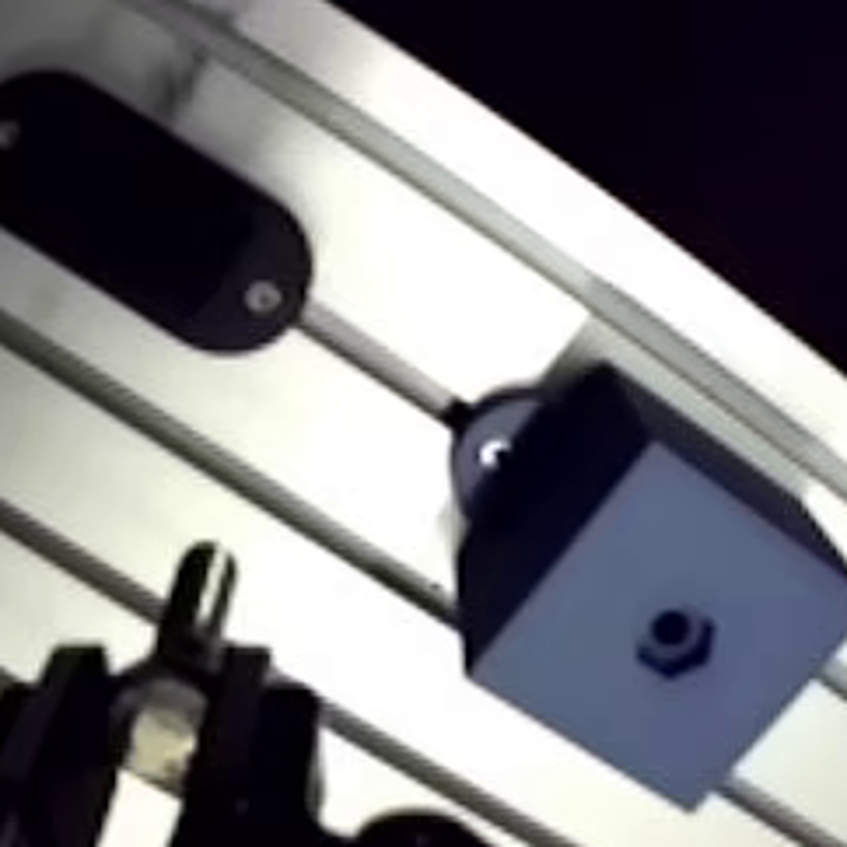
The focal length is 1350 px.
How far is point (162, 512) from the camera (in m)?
0.38
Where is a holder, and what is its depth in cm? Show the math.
Position in the image: (138, 201)
Opposite edges: (91, 281), (180, 139)
Apparent span = √((180 − 91)² + (281 − 139)²) = 168 px
Real span ≈ 4.4 cm
Distance = focal length × real span ÷ apparent span = 1350 × 4.4 ÷ 168 = 35.4 cm
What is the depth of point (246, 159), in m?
0.34
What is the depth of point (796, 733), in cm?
41.5
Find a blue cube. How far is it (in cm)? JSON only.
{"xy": [659, 589], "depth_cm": 31.5}
